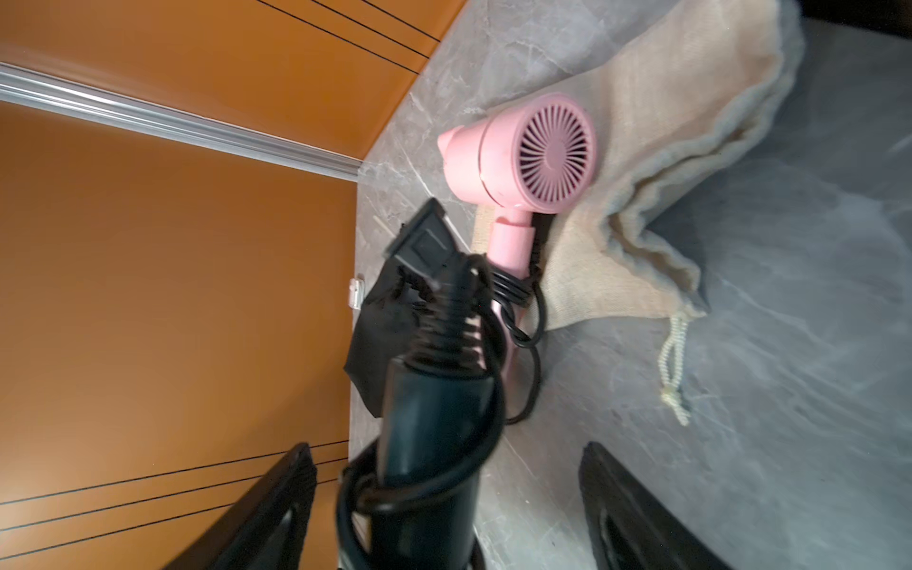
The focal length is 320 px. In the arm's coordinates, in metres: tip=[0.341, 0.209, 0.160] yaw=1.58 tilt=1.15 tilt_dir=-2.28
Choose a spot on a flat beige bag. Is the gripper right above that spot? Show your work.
Flat beige bag: at (642, 197)
Going straight down, the gripper lands at: (448, 460)
Gap right in the picture ≈ 0.019 m
Gap up in the picture ≈ 0.091 m
Picture right, in the arm's axes = (cos(yaw), sin(yaw)) = (cos(1.58), sin(1.58)) = (-0.009, 1.000)
Picture up, in the arm's axes = (-sin(yaw), cos(yaw)) = (-1.000, -0.009)
Move = gap right × picture right + gap up × picture up = 0.019 × (-0.009, 1.000) + 0.091 × (-1.000, -0.009) = (-0.091, 0.018) m
New position = tip + move = (0.341, 0.209) + (-0.091, 0.018) = (0.250, 0.227) m
Distance to move = √((-0.091)² + 0.018²) = 0.093 m
Lined up (within 0.02 m)? 0.093 ≥ 0.02, so no
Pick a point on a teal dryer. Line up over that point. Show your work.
Teal dryer: at (433, 499)
Going straight down, the gripper lands at: (448, 460)
Gap right in the picture ≈ 0.006 m (measured parallel to the ground, though from here the point appears left of the landing spot)
Gap up in the picture ≈ -0.006 m
Picture right, in the arm's axes = (cos(yaw), sin(yaw)) = (cos(1.58), sin(1.58)) = (-0.009, 1.000)
Picture up, in the arm's axes = (-sin(yaw), cos(yaw)) = (-1.000, -0.009)
Move = gap right × picture right + gap up × picture up = 0.006 × (-0.009, 1.000) + (-0.006) × (-1.000, -0.009) = (0.006, 0.006) m
New position = tip + move = (0.341, 0.209) + (0.006, 0.006) = (0.347, 0.215) m
Distance to move = √(0.006² + 0.006²) = 0.008 m
Lined up before the move (within 0.02 m)? 0.008 < 0.02, so yes
